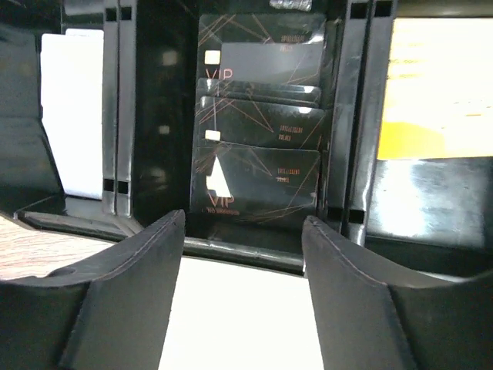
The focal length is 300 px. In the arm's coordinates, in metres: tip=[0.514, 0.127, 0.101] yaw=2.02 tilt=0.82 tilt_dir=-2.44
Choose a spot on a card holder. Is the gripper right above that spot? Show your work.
Card holder: at (243, 184)
Where the gripper would land: (268, 202)
Error right in the image ≈ -0.019 m
Error up in the image ≈ 0.012 m
Image right, in the arm's axes = (cos(yaw), sin(yaw)) = (cos(2.02), sin(2.02)) = (-0.434, 0.901)
Image up, in the arm's axes = (-sin(yaw), cos(yaw)) = (-0.901, -0.434)
Move = error right × image right + error up × image up = -0.019 × (-0.434, 0.901) + 0.012 × (-0.901, -0.434) = (-0.003, -0.022) m
New position = tip + move = (0.514, 0.127) + (-0.003, -0.022) = (0.511, 0.105) m
Distance to move = √((-0.003)² + (-0.022)²) = 0.022 m
Lined up (within 0.02 m)? 0.022 ≥ 0.02, so no
